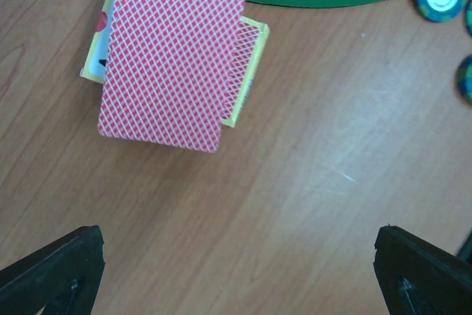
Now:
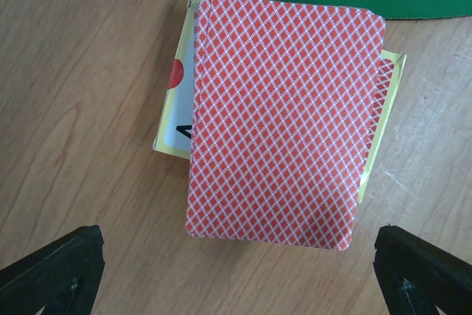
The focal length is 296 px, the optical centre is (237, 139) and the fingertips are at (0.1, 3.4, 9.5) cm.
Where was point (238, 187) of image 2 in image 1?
[138, 100]
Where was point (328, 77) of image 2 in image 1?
[205, 29]
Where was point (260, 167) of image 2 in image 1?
[154, 87]
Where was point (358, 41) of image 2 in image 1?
[226, 7]
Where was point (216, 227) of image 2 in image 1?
[120, 129]
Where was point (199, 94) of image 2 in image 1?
[114, 32]
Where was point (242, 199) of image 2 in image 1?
[140, 109]
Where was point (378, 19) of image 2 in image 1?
out of view
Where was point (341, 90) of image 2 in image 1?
[213, 38]
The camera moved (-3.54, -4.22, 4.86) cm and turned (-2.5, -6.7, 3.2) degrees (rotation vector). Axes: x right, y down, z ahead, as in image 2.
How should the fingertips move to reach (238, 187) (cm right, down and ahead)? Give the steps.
Match in image 1: (138, 100)
Lens distortion: small
Corrected for the turn = (138, 100) rotated by (2.5, 6.7, -3.2) degrees = (172, 93)
Parallax in y = 93 - 187 = -94 px
Pixels from centre = 93 - 139 = -46 px
Depth = (focal length × move down - pixels from centre × move ahead) / parallax = (296 × (-4.22) - (-46) × 4.86) / (-94) = (-1249.12 - (-223.56)) / (-94) = -1025.56 / (-94) = 10.9 cm
Right of the camera = (x - centre x) × depth / focal length = (238 - 237) × 10.9 / 296 = 0.0 cm
Down from the camera = (y - centre y) × depth / focal length = (187 - 139) × 10.9 / 296 = 1.8 cm
From the fingertips = (right, down, depth) - fingertips = (0.0, 1.8, 10.9) - (0.1, 3.4, 9.5) = (-0.1, -1.6, 1.4) cm
Between the fingers? no
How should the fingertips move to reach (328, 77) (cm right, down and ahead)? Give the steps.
Match in image 1: (205, 29)
Lens distortion: small
Corrected for the turn = (205, 29) rotated by (2.5, 6.7, -3.2) degrees = (233, 16)
Parallax in x = 233 - 328 = -95 px
Pixels from centre = 233 - 237 = -4 px
Depth = (focal length × move right - pixels from centre × move ahead) / parallax = (296 × (-3.54) - (-4) × 4.86) / (-95) = (-1047.84 - (-19.44)) / (-95) = -1028.4 / (-95) = 10.8 cm
Right of the camera = (x - centre x) × depth / focal length = (328 - 237) × 10.8 / 296 = 3.3 cm
Down from the camera = (y - centre y) × depth / focal length = (77 - 139) × 10.8 / 296 = -2.3 cm
From the fingertips = (right, down, depth) - fingertips = (3.3, -2.3, 10.8) - (0.1, 3.4, 9.5) = (3.2, -5.7, 1.3) cm
Between the fingers? no
